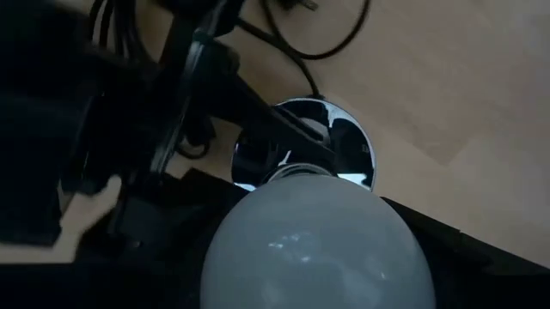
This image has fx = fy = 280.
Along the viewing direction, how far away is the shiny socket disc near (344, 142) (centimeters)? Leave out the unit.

19

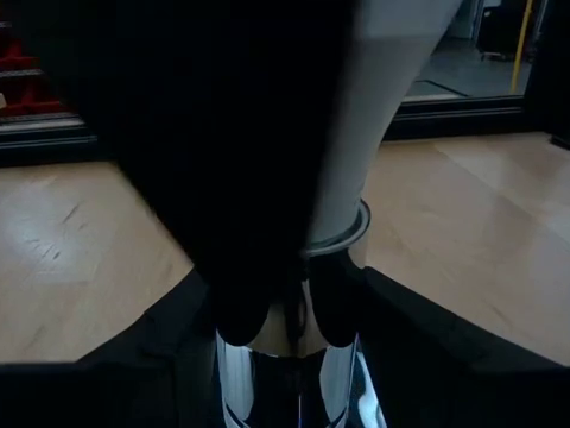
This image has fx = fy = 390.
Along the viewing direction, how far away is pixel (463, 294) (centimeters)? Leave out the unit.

19

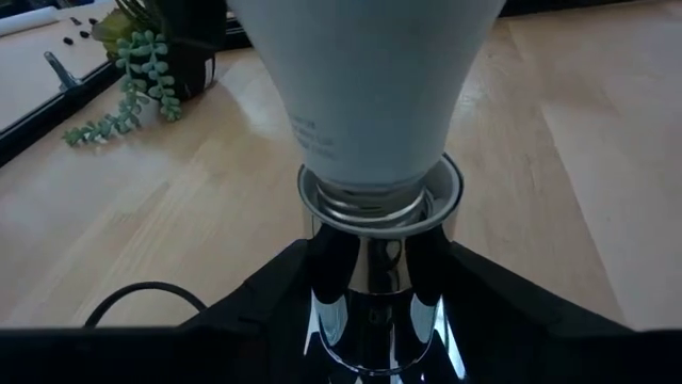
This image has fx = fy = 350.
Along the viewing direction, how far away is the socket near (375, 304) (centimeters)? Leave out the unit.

9

